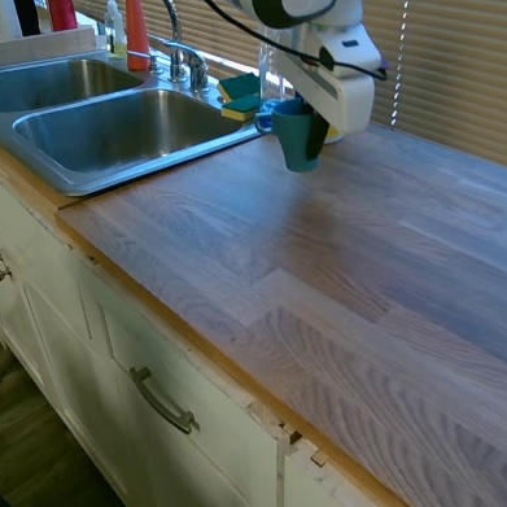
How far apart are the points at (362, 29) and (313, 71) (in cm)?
8.6
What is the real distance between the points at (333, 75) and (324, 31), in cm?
5.2
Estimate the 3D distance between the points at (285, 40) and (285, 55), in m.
0.020
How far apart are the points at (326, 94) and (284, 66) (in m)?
0.120
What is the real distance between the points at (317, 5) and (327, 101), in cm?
14.0
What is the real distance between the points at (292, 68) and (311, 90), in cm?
5.9
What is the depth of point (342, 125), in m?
0.639
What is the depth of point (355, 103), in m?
0.617
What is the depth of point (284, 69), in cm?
75.0
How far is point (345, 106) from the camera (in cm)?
61.7
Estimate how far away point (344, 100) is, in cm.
61.4
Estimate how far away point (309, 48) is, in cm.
62.4
